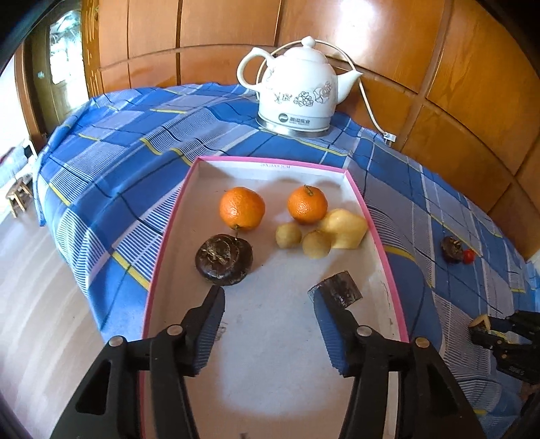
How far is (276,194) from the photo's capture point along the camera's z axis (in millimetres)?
237

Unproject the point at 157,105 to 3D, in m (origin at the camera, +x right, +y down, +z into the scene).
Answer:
(-0.308, -0.359, 0.430)

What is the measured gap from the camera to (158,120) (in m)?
0.366

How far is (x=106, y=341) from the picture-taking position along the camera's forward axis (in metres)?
0.132

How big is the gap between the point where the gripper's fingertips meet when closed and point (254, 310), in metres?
0.036

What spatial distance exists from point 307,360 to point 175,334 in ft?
0.354

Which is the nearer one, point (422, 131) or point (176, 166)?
point (176, 166)

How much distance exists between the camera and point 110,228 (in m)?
0.171

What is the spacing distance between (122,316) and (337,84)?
1.511 ft

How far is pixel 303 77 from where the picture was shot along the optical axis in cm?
26.7

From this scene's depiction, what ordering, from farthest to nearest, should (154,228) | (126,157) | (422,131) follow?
(422,131) > (126,157) > (154,228)

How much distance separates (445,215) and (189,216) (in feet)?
1.418

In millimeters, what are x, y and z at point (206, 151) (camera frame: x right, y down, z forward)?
(-94, -126, 284)

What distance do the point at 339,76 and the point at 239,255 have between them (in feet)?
1.240

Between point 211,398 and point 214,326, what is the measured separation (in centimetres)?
7.4

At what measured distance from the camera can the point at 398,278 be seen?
0.592 ft

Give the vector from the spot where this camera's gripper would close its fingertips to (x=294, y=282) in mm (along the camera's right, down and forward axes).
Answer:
(23, 6, 43)

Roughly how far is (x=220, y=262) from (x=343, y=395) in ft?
0.471

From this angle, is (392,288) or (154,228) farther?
(154,228)

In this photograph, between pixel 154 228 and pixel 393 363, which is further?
pixel 154 228

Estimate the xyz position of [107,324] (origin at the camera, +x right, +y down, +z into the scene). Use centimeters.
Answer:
(-15.2, 8.4, 13.8)

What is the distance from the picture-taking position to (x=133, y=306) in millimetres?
145

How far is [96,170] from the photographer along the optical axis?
24.3 centimetres

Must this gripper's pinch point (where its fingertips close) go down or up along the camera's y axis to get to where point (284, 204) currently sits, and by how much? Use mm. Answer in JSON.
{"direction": "up", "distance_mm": 69}

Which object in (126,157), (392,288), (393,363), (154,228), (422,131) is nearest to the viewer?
(393,363)

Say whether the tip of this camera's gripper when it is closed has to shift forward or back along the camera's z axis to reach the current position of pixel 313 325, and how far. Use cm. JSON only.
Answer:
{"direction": "forward", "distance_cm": 2.2}

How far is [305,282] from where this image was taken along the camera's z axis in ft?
0.574
